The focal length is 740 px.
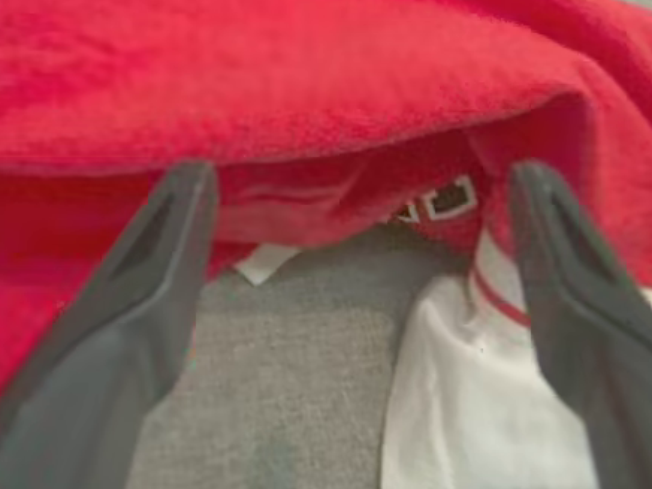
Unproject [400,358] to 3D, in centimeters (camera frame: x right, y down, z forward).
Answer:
(1.9, 2.8, 18.8)

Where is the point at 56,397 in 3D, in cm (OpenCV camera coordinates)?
(-2.6, 1.5, 7.3)

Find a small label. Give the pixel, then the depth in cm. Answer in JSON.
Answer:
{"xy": [435, 198], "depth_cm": 19.5}

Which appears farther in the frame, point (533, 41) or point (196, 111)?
point (533, 41)

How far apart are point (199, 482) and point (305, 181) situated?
0.069 meters

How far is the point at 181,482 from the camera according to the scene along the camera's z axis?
0.155 meters

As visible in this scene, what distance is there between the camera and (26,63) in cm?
15.4

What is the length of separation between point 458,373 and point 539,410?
23mm

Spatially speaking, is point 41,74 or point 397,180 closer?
point 41,74

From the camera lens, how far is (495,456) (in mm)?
179

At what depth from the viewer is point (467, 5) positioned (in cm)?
20.1

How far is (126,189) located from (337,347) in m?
0.064

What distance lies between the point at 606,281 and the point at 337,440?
104 mm

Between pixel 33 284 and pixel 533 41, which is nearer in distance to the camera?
pixel 33 284

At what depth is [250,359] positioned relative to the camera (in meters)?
0.172

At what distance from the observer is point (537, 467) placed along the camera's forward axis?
18.3cm

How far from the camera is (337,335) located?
18.4 centimetres

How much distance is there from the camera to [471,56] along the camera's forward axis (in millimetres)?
175
